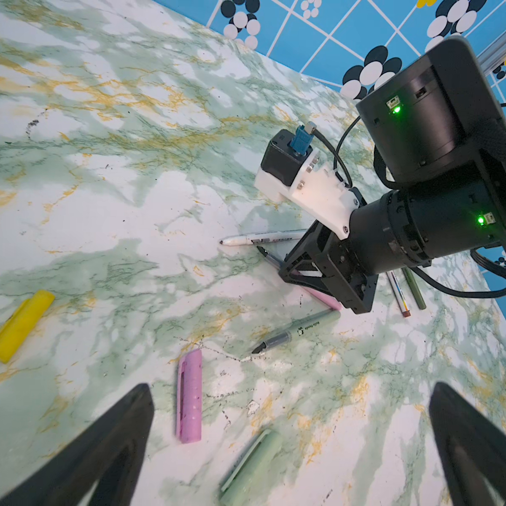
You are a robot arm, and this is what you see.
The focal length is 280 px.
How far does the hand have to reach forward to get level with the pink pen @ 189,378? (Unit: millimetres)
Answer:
82
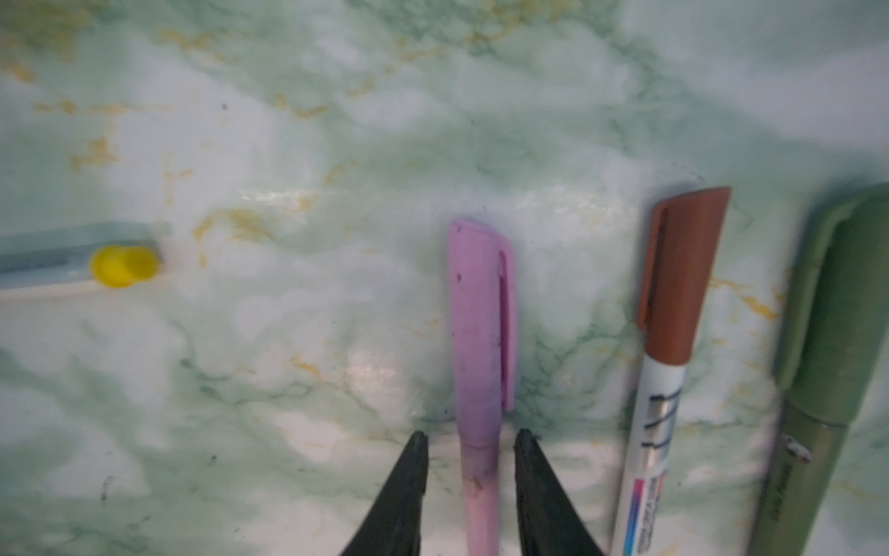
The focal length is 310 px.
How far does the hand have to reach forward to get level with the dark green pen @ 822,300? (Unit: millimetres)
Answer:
6
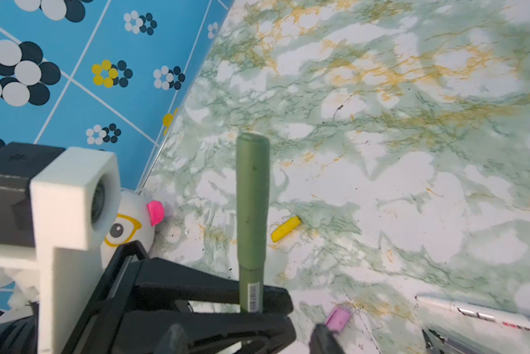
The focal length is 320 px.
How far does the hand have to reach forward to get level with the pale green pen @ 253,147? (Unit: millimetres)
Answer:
48
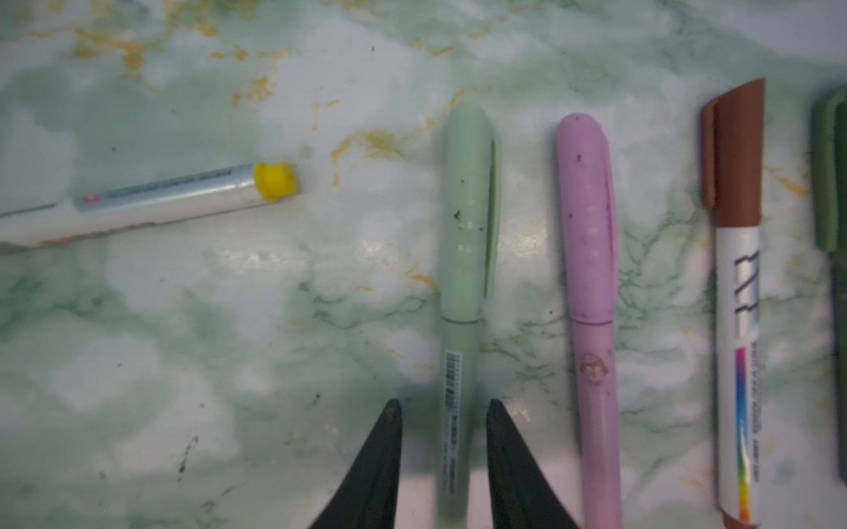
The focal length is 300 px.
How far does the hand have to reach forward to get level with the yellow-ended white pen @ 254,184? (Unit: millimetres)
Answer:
15
